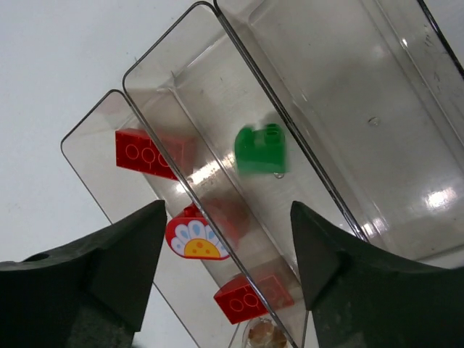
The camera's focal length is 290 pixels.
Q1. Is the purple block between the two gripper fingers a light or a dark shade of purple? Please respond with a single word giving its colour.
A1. Green

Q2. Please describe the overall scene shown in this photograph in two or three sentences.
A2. The photograph looks down on several clear, open plastic containers placed side by side on a pale surface. Some of the containers hold toy blocks, including one decorated with a flower, while the container at the upper right appears empty. Two dark gripper fingers extend into the view from the lower edge.

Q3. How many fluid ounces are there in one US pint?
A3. There are 16 US fluid ounces in one US pint.

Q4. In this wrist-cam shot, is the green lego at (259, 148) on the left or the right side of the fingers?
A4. right

